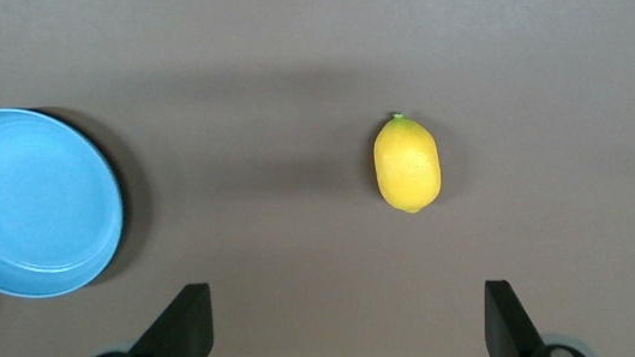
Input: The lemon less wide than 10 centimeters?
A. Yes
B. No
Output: A. Yes
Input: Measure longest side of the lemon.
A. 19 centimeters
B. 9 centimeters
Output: B. 9 centimeters
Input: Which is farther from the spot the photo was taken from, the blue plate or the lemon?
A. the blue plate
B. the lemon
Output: A. the blue plate
